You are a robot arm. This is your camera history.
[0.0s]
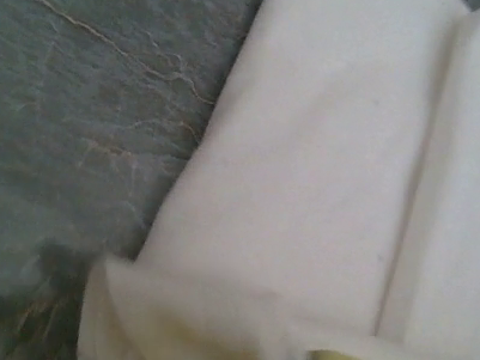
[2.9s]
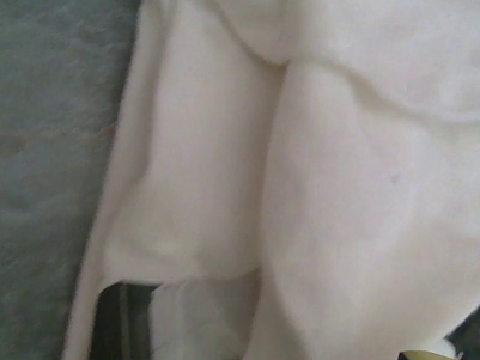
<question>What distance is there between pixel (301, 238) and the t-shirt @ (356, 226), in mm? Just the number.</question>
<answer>15</answer>
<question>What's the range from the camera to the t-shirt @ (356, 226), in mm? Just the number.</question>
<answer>116</answer>
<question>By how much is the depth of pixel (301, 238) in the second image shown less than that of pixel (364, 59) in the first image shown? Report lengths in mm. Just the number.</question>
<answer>33</answer>
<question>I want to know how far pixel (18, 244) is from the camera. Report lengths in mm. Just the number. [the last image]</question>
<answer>113</answer>
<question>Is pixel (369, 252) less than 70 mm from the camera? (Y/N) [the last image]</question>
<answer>N</answer>
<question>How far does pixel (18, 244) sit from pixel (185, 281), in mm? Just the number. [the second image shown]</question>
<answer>42</answer>
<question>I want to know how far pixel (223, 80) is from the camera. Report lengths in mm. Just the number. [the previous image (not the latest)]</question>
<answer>122</answer>
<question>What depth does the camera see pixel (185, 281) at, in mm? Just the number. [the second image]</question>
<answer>126</answer>
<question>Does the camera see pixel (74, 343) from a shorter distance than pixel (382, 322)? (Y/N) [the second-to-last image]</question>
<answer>Y</answer>
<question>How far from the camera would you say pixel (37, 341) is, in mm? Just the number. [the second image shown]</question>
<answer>116</answer>
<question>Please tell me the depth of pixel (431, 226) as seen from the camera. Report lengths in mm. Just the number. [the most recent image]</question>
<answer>126</answer>
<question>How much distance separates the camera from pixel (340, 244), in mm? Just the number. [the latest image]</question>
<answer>114</answer>
